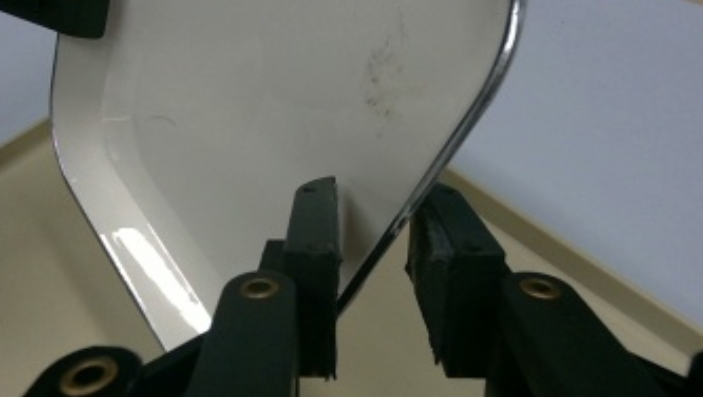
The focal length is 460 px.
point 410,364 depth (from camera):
19.3 cm.
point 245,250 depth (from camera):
14.2 cm.
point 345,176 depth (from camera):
10.3 cm.
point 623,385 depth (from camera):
5.4 cm.
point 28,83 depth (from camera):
30.9 cm.
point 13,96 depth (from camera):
30.2 cm.
